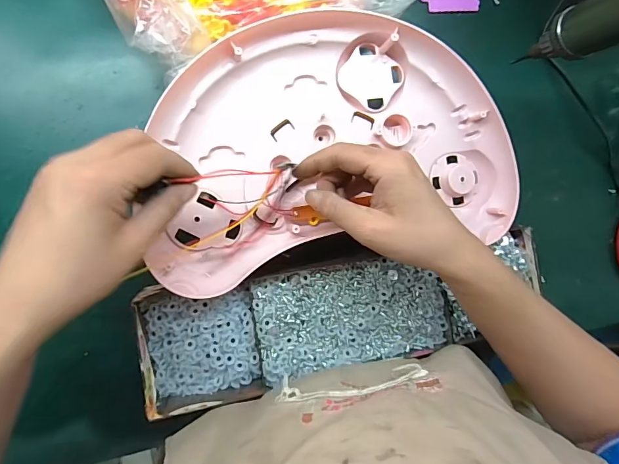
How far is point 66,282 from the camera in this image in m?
0.204

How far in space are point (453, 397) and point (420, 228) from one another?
0.106 meters

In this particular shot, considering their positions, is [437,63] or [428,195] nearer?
[428,195]

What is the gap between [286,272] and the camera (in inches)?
14.16

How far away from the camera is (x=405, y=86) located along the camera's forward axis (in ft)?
1.220

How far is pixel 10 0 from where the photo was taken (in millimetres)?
333

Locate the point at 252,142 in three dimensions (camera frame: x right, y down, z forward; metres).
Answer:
(-0.053, -0.083, 0.347)

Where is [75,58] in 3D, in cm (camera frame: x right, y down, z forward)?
(-22.2, -16.5, 34.4)

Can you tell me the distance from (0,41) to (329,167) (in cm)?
32.9

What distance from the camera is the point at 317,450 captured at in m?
0.219

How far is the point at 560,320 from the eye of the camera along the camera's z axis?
0.313 meters

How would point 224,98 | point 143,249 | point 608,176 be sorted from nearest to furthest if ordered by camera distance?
1. point 143,249
2. point 224,98
3. point 608,176

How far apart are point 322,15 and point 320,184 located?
17.4 cm

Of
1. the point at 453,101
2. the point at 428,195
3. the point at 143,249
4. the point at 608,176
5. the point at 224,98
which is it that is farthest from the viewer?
the point at 608,176

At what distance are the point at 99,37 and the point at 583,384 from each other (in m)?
0.512

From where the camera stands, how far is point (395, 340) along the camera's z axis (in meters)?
0.385

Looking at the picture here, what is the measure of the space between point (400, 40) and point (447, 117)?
8.8 centimetres

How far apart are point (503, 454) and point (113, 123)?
379mm

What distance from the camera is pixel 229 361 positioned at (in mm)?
355

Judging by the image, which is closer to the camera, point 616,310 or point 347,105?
point 347,105

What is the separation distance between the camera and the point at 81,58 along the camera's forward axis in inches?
13.59

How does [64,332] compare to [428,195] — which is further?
[64,332]

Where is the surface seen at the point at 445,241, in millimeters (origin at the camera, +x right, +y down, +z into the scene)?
(96, 5, 281)
